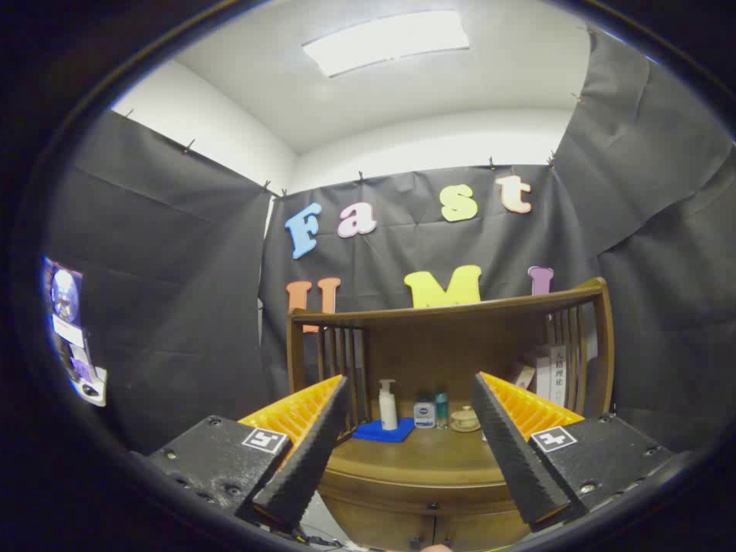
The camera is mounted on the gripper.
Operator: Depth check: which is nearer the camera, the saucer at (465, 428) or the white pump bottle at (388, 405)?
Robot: the saucer
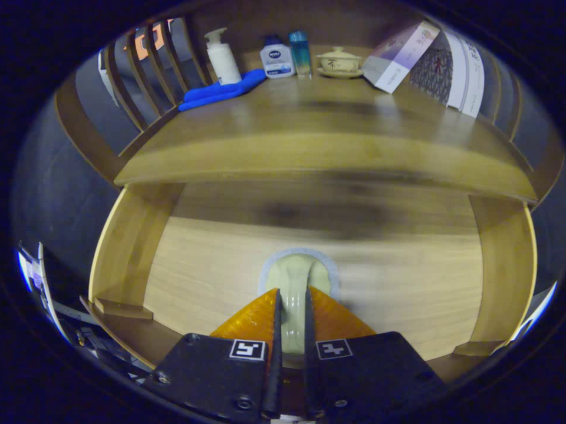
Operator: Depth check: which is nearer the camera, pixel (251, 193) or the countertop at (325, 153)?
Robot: the countertop at (325, 153)
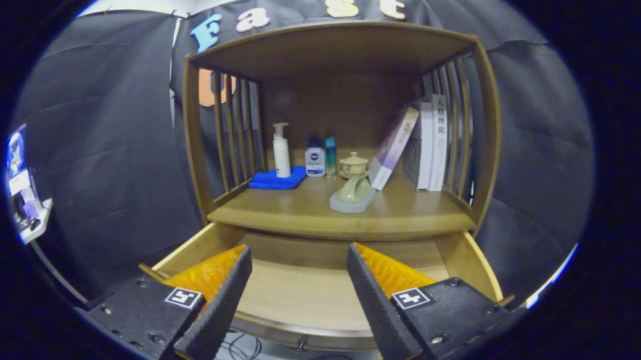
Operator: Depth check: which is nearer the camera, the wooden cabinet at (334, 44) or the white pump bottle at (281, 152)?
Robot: the wooden cabinet
